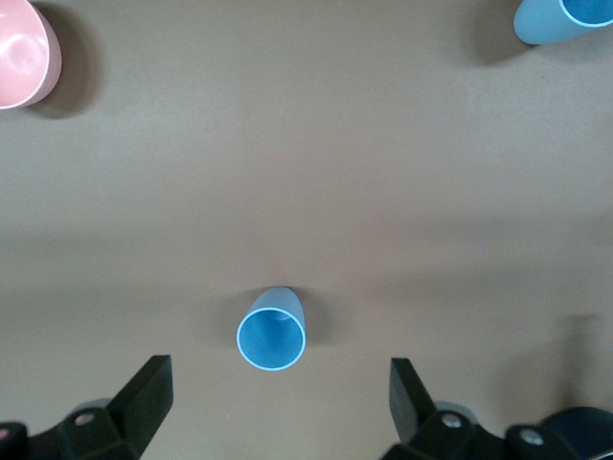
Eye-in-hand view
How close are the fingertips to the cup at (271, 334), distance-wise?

338 millimetres

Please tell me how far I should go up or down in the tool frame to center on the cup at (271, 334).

114 millimetres down

